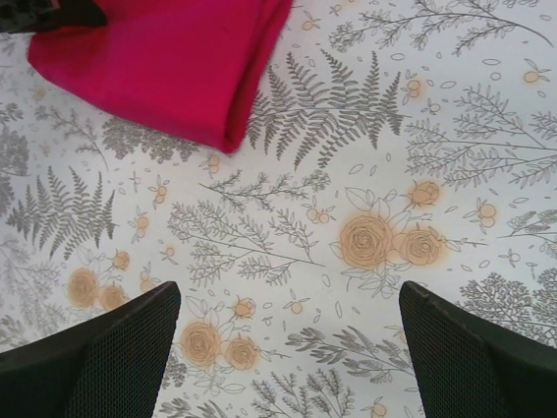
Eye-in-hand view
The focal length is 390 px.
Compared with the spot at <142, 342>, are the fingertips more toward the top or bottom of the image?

top

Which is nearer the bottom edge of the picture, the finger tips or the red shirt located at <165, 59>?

the finger tips

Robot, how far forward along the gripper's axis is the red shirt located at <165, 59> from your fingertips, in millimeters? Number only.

257

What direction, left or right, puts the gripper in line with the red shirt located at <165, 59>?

left

